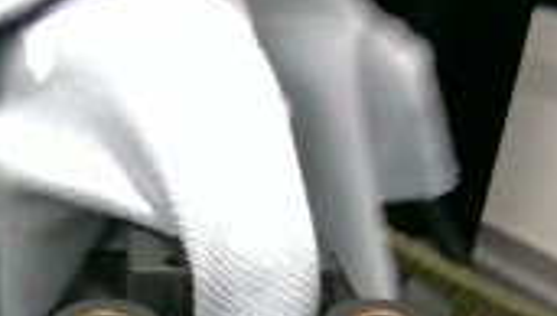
<question>Next, the distance between the point at 483,34 and the sweatshirt near 151,122. (in cm) No need to be exact.</question>
<answer>140 centimetres</answer>
<question>Next, the distance between the point at 372,314 and the point at 213,232. (in cm) No need to be exact.</question>
<answer>2 centimetres</answer>
<question>Next, the distance between the point at 239,206 and the point at 171,187. (in cm) No need to be exact.</question>
<answer>1 centimetre</answer>
<question>Next, the distance between the point at 34,187 and the point at 92,148. (in cm) No need to be exact.</question>
<answer>1 centimetre</answer>
<question>What's the distance to the sweatshirt near 151,122 from the camera position? (in cm) No need to be exact.</question>
<answer>10 centimetres</answer>
<question>Taking the point at 92,148 as the closer one, how much farther is the point at 483,34? (in cm) No need to be exact.</question>
<answer>131 centimetres</answer>
<question>The point at 239,206 is how far from the camera? (in cm) No need to be exact.</question>
<answer>9 centimetres</answer>
<question>How far back from the lens is the point at 372,314? (in cm) No need to be exact.</question>
<answer>8 centimetres</answer>
